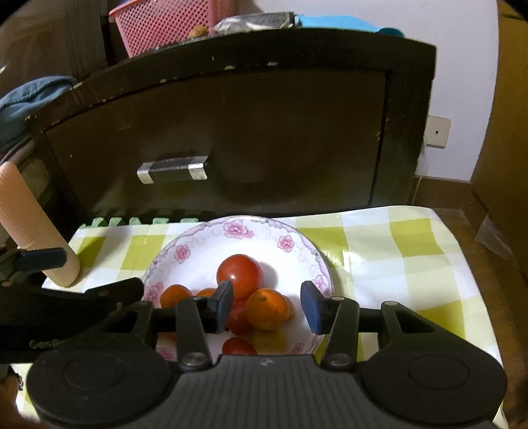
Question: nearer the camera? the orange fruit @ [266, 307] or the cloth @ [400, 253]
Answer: orange fruit

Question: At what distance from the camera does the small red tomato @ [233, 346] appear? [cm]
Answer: 17.6

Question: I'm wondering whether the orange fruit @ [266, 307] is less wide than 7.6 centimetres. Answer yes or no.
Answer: yes

